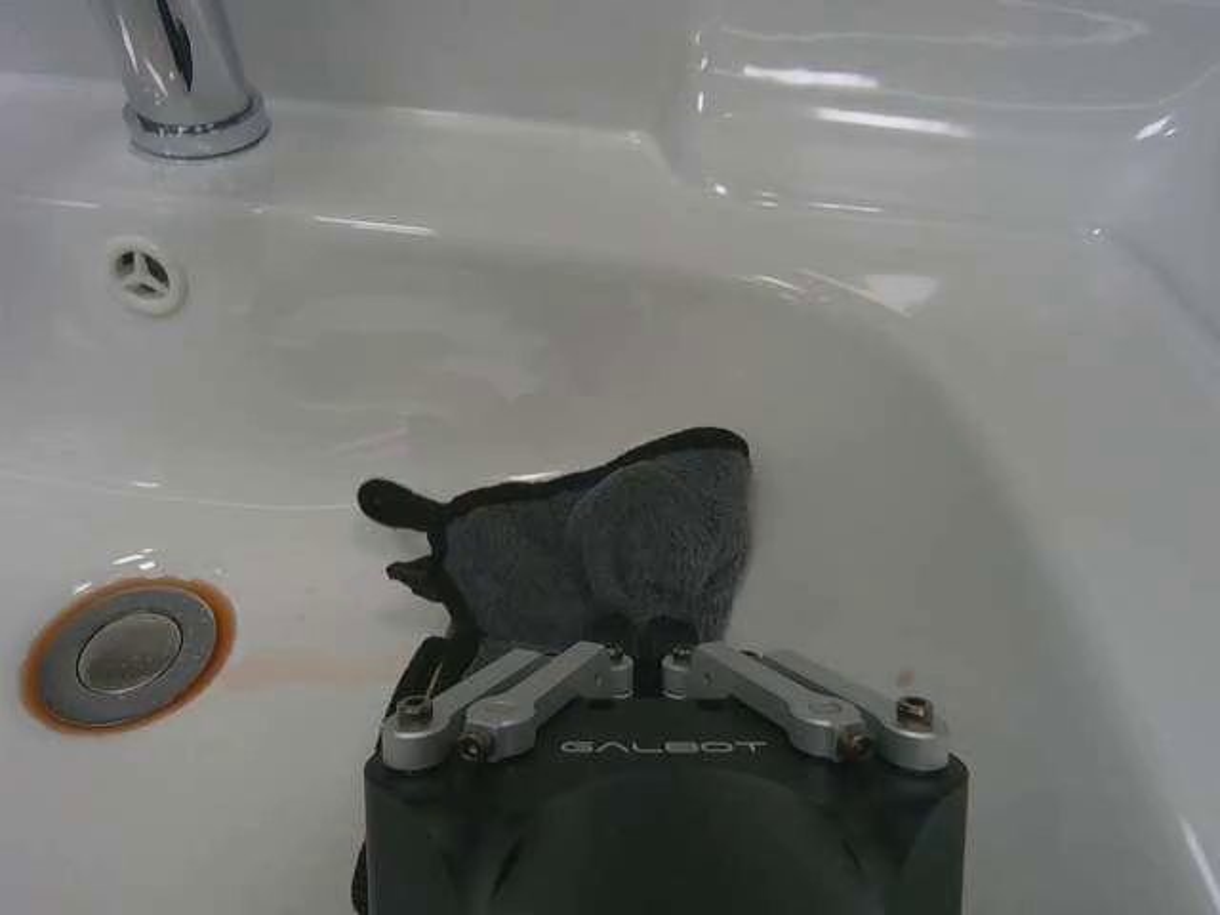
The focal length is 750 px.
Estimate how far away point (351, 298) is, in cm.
27.4
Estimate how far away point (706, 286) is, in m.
0.257
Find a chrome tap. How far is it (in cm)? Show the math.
Location: (180, 75)
Edge pixels: (125, 88), (238, 55)
Size in the image = sqrt((238 - 125)^2 + (88 - 55)^2) = 118 px
Physical size: about 4.2 cm
Distance from the camera = focal length * physical size / size in the image = 750 * 4.2 / 118 = 26.7 cm
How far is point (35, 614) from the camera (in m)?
0.287
